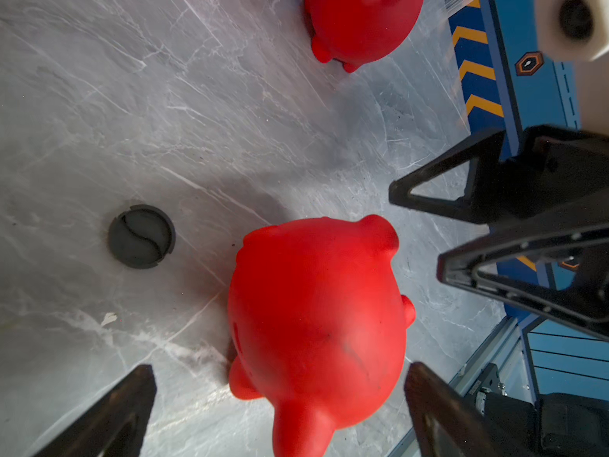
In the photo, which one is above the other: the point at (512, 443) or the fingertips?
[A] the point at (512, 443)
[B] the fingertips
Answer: B
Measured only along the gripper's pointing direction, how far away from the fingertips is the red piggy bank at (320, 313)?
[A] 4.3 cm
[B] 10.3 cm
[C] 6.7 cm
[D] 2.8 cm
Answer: D
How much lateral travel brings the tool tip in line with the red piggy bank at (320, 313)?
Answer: right: 1.7 cm
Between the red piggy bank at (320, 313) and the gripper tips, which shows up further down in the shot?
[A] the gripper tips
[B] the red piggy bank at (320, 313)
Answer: A
